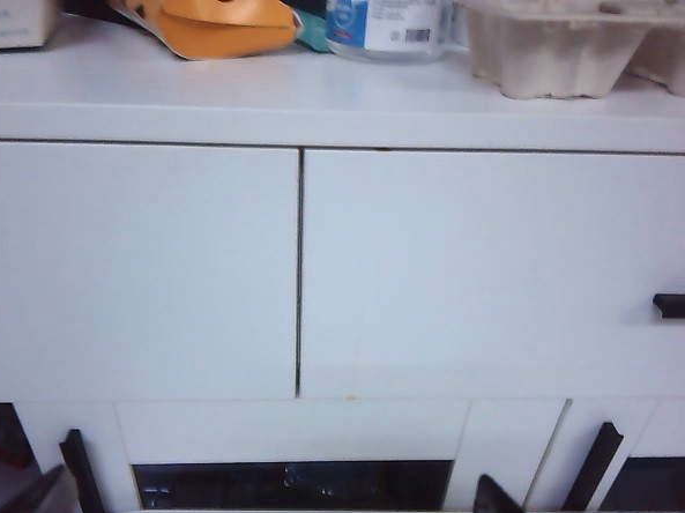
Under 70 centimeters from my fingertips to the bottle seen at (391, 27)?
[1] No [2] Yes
2

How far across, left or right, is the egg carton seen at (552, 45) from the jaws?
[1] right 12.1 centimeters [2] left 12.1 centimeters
1

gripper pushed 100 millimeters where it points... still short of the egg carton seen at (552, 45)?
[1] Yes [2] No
1

